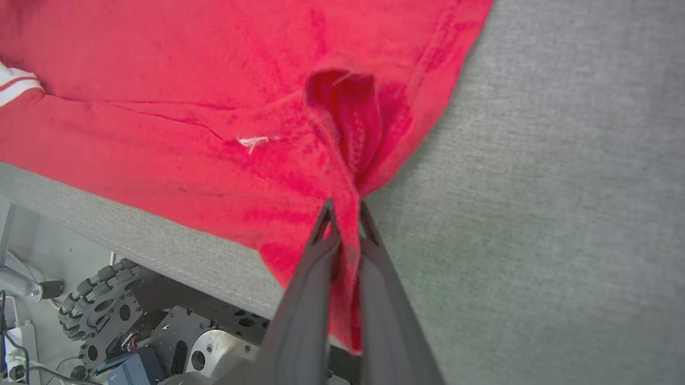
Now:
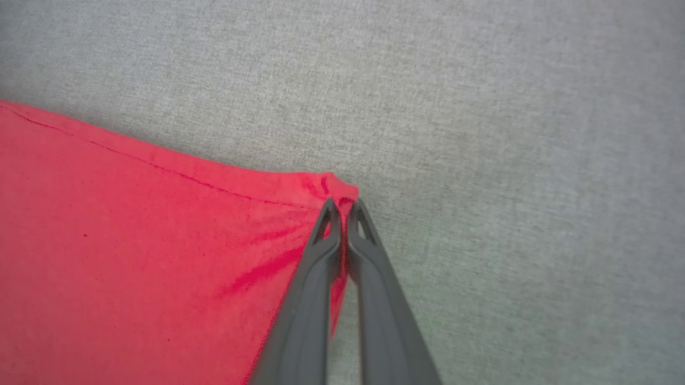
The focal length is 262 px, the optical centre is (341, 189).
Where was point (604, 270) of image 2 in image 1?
out of view
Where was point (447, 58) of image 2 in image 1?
out of view
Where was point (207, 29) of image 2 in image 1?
out of view
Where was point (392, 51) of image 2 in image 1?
out of view
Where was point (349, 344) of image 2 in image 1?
out of view
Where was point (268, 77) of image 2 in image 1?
out of view
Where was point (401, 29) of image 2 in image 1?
out of view
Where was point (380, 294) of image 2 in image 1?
on the gripper
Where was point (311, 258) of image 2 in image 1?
on the gripper
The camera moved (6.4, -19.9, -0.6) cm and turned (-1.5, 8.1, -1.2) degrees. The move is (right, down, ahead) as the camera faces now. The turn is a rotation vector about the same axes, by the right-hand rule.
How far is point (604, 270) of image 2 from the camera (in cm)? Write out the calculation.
In image 1: out of view, so can't triangulate
Estimated depth: about 11.8 cm
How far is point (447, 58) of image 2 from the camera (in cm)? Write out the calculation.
In image 1: out of view, so can't triangulate
Estimated depth: about 13.9 cm
